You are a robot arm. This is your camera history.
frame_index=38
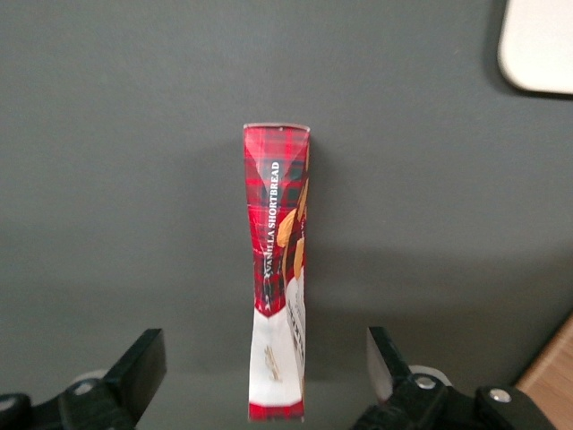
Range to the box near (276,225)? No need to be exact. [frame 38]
0.21 meters
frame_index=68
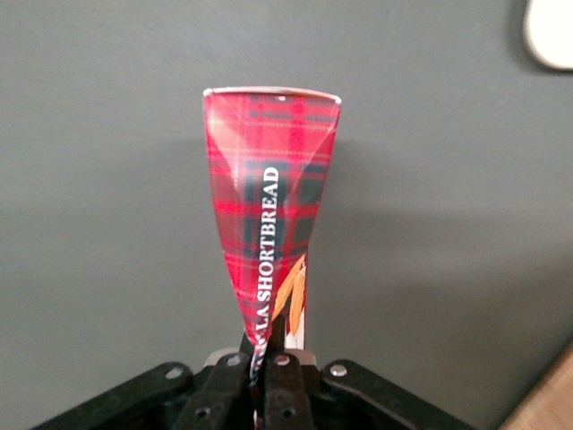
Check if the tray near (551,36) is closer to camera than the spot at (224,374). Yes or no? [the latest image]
no
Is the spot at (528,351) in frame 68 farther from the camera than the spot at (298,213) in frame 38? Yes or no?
yes
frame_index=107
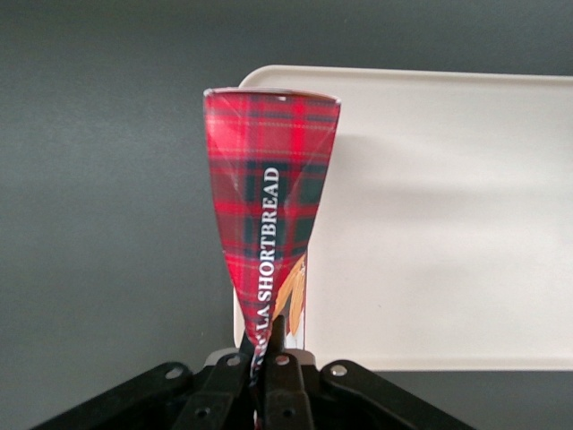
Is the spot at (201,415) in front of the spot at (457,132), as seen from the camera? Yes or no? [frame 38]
no
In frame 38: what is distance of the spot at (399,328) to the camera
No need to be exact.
0.34 meters
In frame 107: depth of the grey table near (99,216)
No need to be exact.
0.30 meters
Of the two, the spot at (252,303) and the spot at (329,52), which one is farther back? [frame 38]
the spot at (252,303)
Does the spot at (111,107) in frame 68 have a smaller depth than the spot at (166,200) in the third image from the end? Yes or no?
yes
